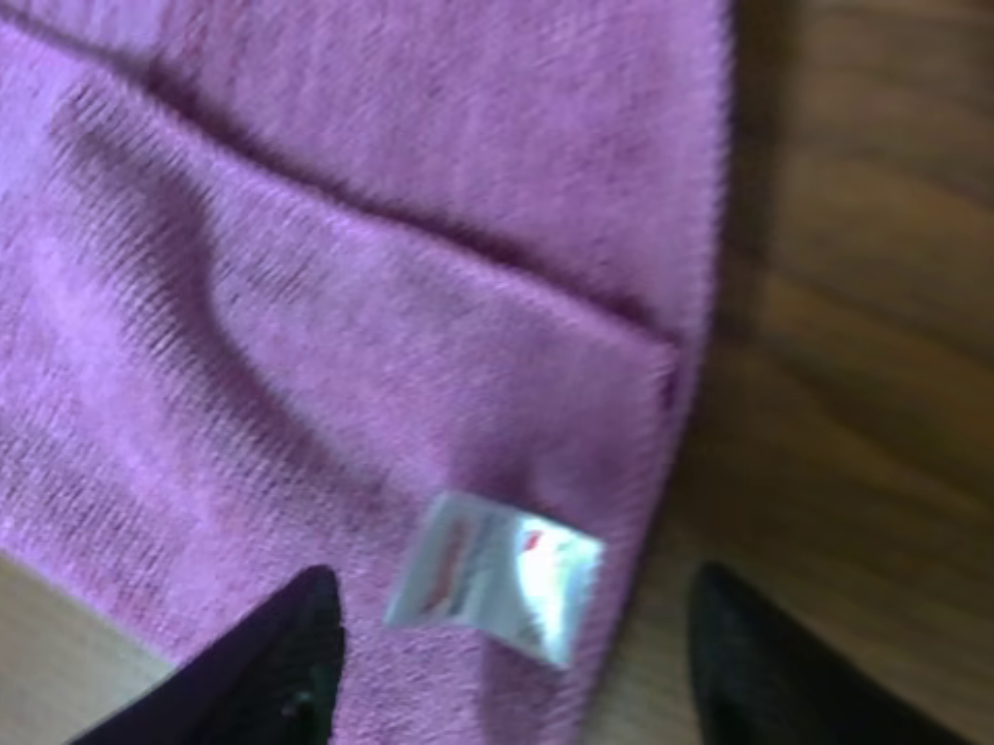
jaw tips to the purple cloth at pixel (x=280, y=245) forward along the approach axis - 6 centimeters.
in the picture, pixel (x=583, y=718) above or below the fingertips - Below.
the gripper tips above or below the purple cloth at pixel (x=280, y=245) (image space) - Below.
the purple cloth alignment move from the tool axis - Left 4 centimeters, then up 4 centimeters.
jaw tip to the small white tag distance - 2 centimeters.
